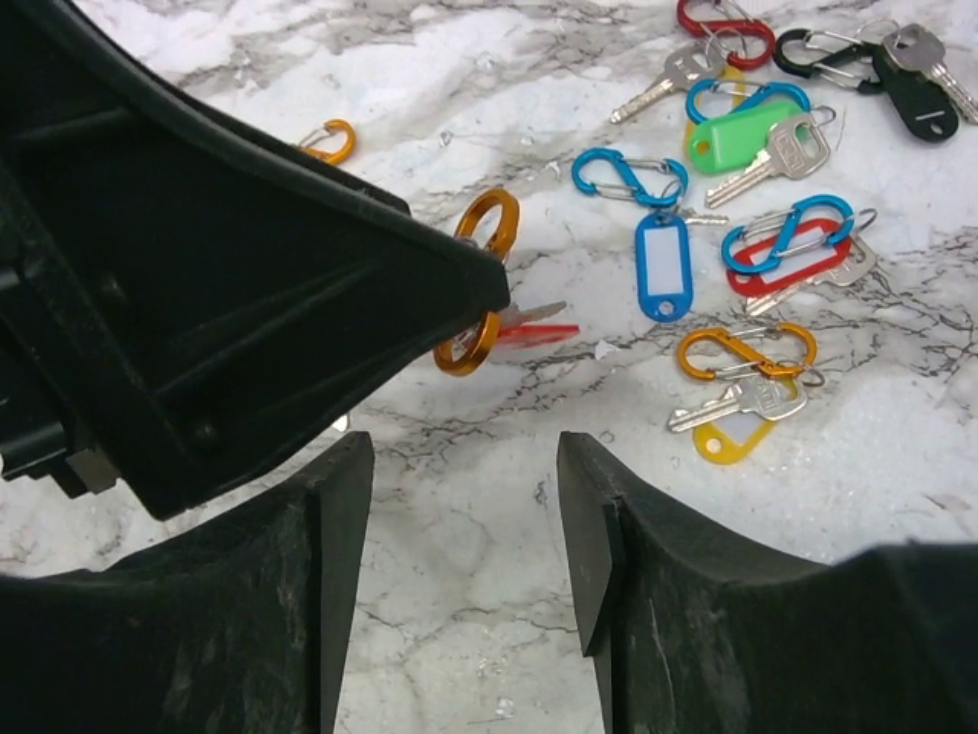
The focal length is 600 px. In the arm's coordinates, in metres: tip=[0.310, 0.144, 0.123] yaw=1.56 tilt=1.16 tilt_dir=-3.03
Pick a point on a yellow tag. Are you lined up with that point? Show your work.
Yellow tag: pixel (728, 72)
Where the gripper would land, going straight down: (542, 478)
Offset right in the picture ≈ 0.091 m
Offset up in the picture ≈ 0.174 m
Picture right, in the arm's axes = (cos(yaw), sin(yaw)) = (cos(1.56), sin(1.56)) = (0.011, 1.000)
Picture up, in the arm's axes = (-sin(yaw), cos(yaw)) = (-1.000, 0.011)
Move = offset right × picture right + offset up × picture up = 0.091 × (0.011, 1.000) + 0.174 × (-1.000, 0.011) = (-0.173, 0.093) m
New position = tip + move = (0.310, 0.144) + (-0.173, 0.093) = (0.137, 0.237) m
Length of the move = √((-0.173)² + 0.093²) = 0.196 m
Lined up (within 0.02 m)? 0.196 ≥ 0.02, so no
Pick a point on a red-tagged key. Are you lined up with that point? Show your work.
Red-tagged key: pixel (799, 266)
Where the gripper would land, going straight down: (542, 478)
Offset right in the picture ≈ 0.108 m
Offset up in the picture ≈ 0.079 m
Picture right, in the arm's axes = (cos(yaw), sin(yaw)) = (cos(1.56), sin(1.56)) = (0.011, 1.000)
Picture up, in the arm's axes = (-sin(yaw), cos(yaw)) = (-1.000, 0.011)
Move = offset right × picture right + offset up × picture up = 0.108 × (0.011, 1.000) + 0.079 × (-1.000, 0.011) = (-0.078, 0.109) m
New position = tip + move = (0.310, 0.144) + (-0.078, 0.109) = (0.232, 0.253) m
Length of the move = √((-0.078)² + 0.109²) = 0.134 m
Lined up (within 0.02 m)? 0.134 ≥ 0.02, so no
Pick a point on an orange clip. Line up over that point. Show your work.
Orange clip: pixel (766, 366)
Where the gripper would land, going straight down: (542, 478)
Offset right in the picture ≈ 0.091 m
Offset up in the picture ≈ 0.039 m
Picture right, in the arm's axes = (cos(yaw), sin(yaw)) = (cos(1.56), sin(1.56)) = (0.011, 1.000)
Picture up, in the arm's axes = (-sin(yaw), cos(yaw)) = (-1.000, 0.011)
Move = offset right × picture right + offset up × picture up = 0.091 × (0.011, 1.000) + 0.039 × (-1.000, 0.011) = (-0.038, 0.091) m
New position = tip + move = (0.310, 0.144) + (-0.038, 0.091) = (0.272, 0.235) m
Length of the move = √((-0.038)² + 0.091²) = 0.099 m
Already lined up (within 0.02 m)? 0.099 ≥ 0.02, so no
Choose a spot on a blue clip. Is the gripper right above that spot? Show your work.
Blue clip: pixel (633, 191)
Where the gripper would land, going straight down: (542, 478)
Offset right in the picture ≈ 0.046 m
Offset up in the picture ≈ 0.122 m
Picture right, in the arm's axes = (cos(yaw), sin(yaw)) = (cos(1.56), sin(1.56)) = (0.011, 1.000)
Picture up, in the arm's axes = (-sin(yaw), cos(yaw)) = (-1.000, 0.011)
Move = offset right × picture right + offset up × picture up = 0.046 × (0.011, 1.000) + 0.122 × (-1.000, 0.011) = (-0.121, 0.047) m
New position = tip + move = (0.310, 0.144) + (-0.121, 0.047) = (0.189, 0.191) m
Length of the move = √((-0.121)² + 0.047²) = 0.130 m
Lined up (within 0.02 m)? 0.130 ≥ 0.02, so no
